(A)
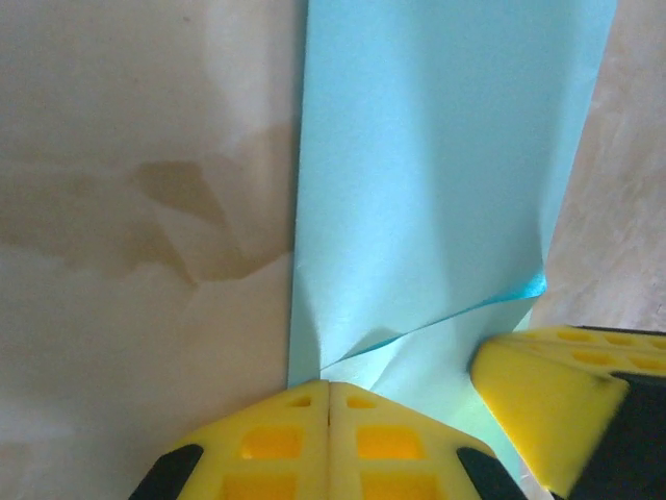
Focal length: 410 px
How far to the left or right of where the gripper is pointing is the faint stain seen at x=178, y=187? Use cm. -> 2.3 left
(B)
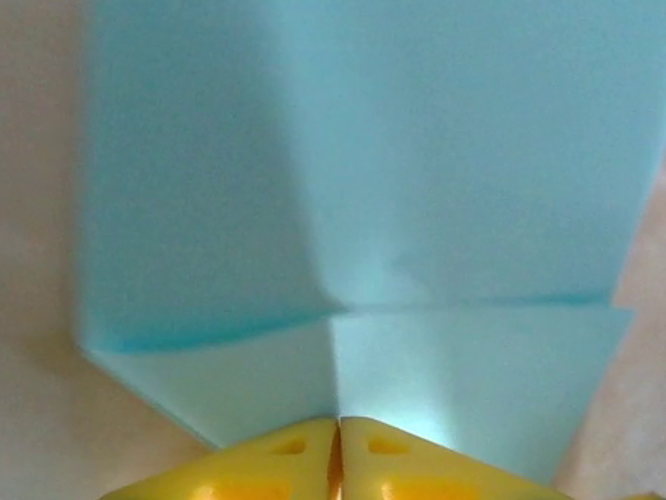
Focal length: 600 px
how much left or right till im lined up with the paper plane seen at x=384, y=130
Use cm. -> 0.7 right
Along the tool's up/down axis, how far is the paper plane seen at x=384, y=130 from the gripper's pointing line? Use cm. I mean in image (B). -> 4.9 up
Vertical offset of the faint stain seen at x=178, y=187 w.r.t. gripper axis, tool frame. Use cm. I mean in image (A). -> 5.4 up
